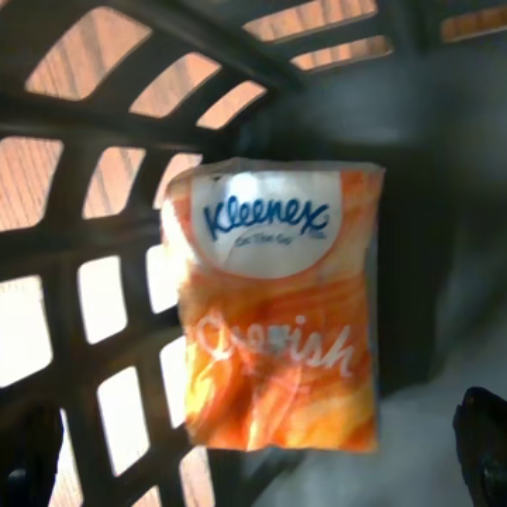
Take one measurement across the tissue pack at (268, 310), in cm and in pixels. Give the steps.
Physical span ≈ 7.4 cm
Opposite edges: (265, 447), (273, 161)
Apparent span = √((273 - 265)² + (447 - 161)²) = 286 px
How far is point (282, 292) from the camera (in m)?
0.107
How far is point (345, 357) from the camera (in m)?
0.107
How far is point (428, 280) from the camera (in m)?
0.126
